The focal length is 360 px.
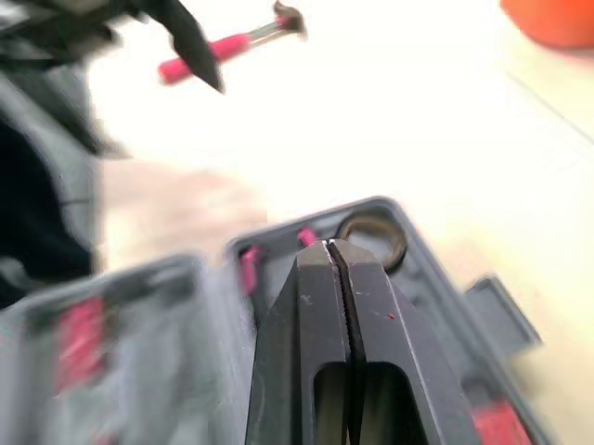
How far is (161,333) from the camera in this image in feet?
0.679

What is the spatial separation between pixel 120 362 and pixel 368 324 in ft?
0.607

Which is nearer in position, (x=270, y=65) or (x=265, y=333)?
(x=265, y=333)

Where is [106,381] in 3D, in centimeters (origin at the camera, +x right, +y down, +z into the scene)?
(-9.8, 8.3, 18.7)

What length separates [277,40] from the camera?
38.8 centimetres

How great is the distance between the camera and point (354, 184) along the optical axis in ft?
0.880

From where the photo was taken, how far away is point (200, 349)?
0.198 metres

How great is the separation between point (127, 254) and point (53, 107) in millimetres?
105

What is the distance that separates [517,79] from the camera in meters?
0.336

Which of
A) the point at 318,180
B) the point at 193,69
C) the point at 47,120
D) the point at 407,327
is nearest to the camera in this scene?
the point at 407,327

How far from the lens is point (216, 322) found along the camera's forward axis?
7.66 inches

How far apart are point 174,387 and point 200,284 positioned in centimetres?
5.7

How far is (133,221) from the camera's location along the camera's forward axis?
0.262 meters

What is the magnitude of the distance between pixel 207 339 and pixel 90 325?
2.57 inches

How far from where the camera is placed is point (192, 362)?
0.640 ft

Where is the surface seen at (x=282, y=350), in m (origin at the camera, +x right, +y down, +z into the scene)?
(-0.002, 0.022, 0.060)

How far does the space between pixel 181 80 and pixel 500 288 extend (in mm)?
327

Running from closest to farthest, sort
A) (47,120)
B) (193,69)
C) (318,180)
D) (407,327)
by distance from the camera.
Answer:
(407,327), (47,120), (193,69), (318,180)

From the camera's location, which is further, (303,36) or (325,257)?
(303,36)

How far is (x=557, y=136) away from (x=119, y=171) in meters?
0.355

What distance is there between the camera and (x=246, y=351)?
18.8 cm

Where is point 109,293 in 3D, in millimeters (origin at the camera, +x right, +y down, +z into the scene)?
(-110, 42, 213)

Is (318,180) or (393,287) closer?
(393,287)
